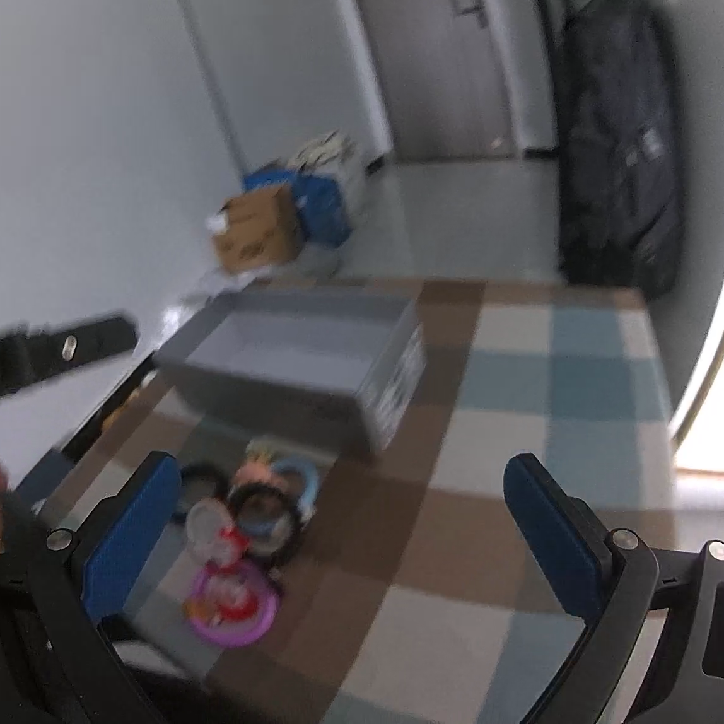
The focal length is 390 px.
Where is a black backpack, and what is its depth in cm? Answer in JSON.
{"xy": [622, 216], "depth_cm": 36.1}
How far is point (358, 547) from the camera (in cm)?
19.0
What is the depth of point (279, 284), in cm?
46.2
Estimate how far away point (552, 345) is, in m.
0.270
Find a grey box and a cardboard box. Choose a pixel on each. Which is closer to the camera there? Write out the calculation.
Grey box: pixel (318, 366), depth ≈ 31.7 cm
Cardboard box: pixel (255, 229), depth ≈ 118.3 cm
Comparison: 31.7 < 118.3
Answer: grey box
